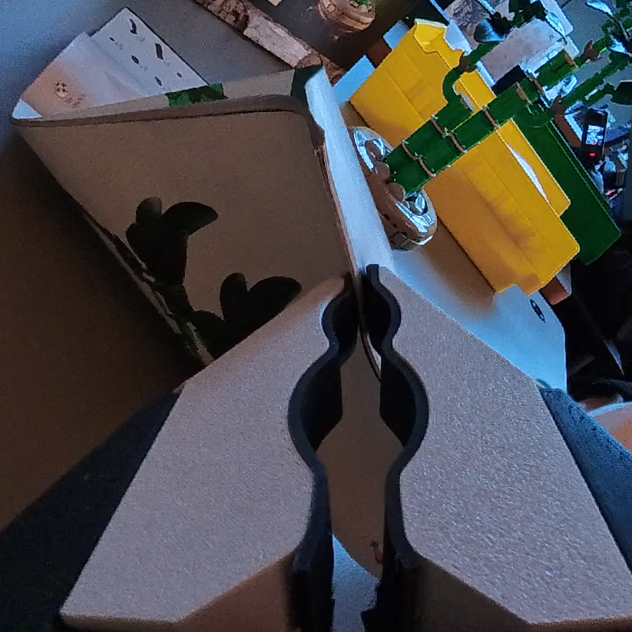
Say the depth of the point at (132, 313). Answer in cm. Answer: Looks like 25.4 cm.
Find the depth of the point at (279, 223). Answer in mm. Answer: The point at (279, 223) sits about 165 mm away.
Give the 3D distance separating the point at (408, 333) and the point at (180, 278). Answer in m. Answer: Looks like 0.115 m.
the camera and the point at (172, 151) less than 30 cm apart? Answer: Yes
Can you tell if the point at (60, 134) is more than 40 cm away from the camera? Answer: No
